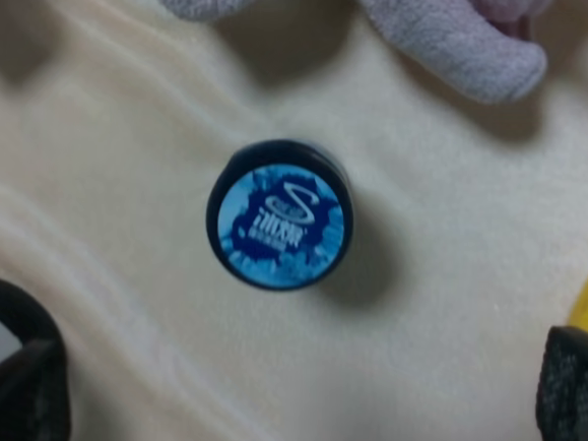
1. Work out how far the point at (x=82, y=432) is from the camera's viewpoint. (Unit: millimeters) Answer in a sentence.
The point at (x=82, y=432) has a depth from the camera of 294 mm.
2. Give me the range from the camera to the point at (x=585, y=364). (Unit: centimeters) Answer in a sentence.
From the viewpoint of this photo, the point at (x=585, y=364) is 11.0 cm away.
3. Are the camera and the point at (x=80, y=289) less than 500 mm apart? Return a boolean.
True
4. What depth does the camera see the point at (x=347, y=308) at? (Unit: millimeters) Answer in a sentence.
The point at (x=347, y=308) has a depth from the camera of 280 mm.
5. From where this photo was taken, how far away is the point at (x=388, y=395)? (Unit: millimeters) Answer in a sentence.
In this image, the depth of the point at (x=388, y=395) is roughly 284 mm.
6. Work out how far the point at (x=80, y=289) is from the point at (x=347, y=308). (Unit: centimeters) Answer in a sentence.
The segment joining the point at (x=80, y=289) and the point at (x=347, y=308) has a length of 12.5 cm.
